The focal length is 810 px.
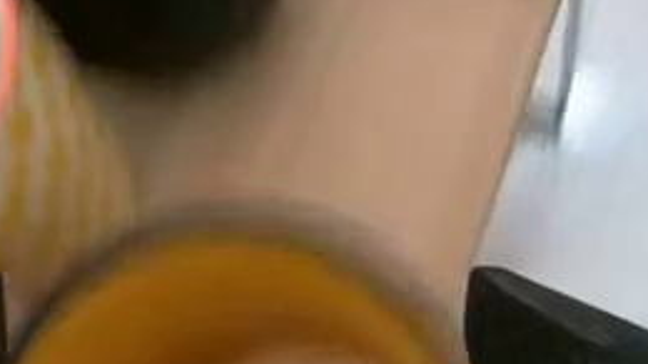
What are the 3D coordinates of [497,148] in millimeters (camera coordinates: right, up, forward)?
(54, 11, 272)

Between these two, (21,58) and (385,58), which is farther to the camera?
(385,58)

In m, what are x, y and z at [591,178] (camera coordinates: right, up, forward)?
(0.126, 0.002, 0.417)

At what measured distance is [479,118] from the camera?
0.277m

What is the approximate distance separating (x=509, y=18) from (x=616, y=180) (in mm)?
155

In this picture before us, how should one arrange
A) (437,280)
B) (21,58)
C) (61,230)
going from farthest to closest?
(437,280) > (61,230) > (21,58)

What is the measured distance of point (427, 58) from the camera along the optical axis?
11.41 inches

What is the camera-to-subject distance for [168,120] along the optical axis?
11.78 inches

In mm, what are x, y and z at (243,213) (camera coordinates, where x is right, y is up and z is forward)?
(-29, -11, 279)

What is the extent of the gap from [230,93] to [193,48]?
2.3cm

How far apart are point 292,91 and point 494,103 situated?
69mm

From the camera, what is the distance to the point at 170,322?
8.23 inches

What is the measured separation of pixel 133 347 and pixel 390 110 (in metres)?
0.125

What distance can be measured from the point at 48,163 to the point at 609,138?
29.7 cm

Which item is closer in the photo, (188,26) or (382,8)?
(188,26)

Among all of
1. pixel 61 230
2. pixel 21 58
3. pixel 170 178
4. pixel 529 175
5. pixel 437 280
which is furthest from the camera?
pixel 529 175

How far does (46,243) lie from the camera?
229 millimetres

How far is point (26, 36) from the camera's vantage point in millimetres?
200

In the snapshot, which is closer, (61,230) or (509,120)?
(61,230)

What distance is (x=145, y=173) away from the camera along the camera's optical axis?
0.958 feet

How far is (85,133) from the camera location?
24.0 centimetres

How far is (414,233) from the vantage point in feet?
0.874

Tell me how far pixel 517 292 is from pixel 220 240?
10.1cm
